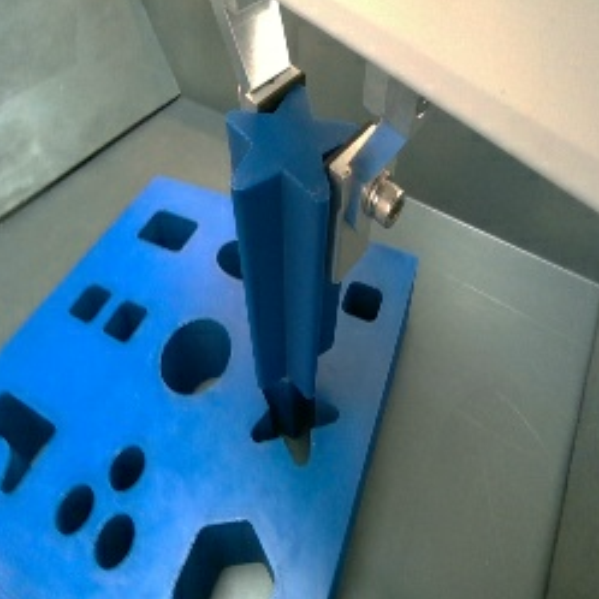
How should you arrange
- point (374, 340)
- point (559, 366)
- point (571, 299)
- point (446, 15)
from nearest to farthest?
point (446, 15) < point (374, 340) < point (559, 366) < point (571, 299)

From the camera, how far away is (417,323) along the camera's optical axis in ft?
0.946

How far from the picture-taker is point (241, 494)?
179 millimetres

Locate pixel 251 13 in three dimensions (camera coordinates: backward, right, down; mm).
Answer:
(-120, -16, -70)

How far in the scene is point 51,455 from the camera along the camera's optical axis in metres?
0.194

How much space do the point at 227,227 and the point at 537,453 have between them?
0.236m

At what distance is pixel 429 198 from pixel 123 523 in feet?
1.024

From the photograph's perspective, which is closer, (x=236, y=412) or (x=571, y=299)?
(x=236, y=412)

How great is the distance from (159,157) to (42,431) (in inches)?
10.89

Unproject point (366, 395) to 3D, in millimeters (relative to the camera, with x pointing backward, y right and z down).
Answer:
(-203, 36, 39)

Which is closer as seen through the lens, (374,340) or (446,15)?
(446,15)

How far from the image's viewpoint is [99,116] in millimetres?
456

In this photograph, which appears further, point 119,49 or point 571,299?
point 119,49

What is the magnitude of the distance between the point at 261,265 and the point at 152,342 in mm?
131

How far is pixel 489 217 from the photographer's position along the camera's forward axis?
328mm

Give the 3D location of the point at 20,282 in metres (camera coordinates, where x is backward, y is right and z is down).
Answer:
(-0.340, -0.260, -0.012)

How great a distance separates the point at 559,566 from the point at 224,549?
0.170m

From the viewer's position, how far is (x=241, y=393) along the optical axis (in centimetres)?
20.8

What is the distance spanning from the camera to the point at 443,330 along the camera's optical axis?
0.283 metres

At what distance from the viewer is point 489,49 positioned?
62 millimetres

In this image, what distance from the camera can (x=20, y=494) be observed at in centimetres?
18.4

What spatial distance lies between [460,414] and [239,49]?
0.700 ft

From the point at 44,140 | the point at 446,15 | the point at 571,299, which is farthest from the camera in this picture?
the point at 44,140
